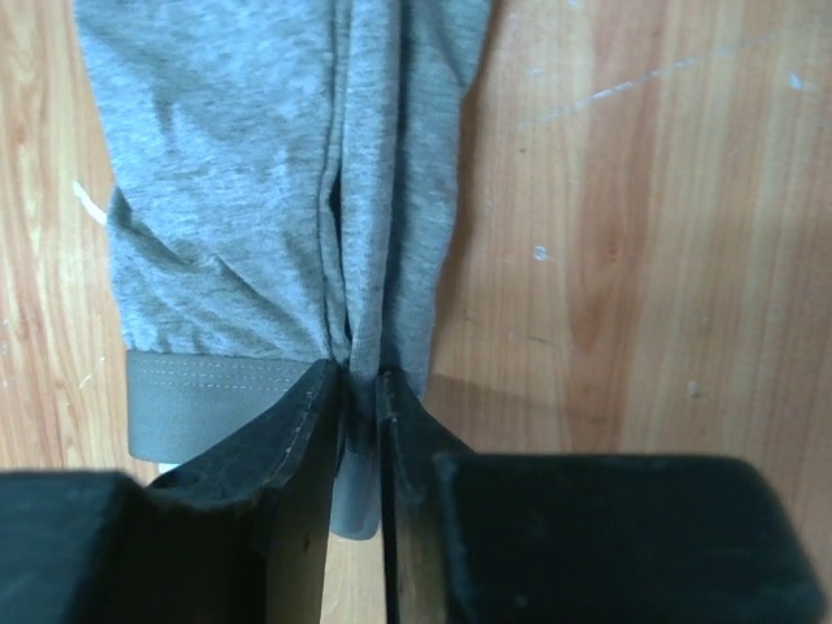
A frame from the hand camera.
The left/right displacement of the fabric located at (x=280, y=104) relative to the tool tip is 1.6 cm left.
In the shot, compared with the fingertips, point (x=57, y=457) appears lower.
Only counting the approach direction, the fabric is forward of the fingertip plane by 3.3 cm.
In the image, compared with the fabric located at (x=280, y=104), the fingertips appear lower.
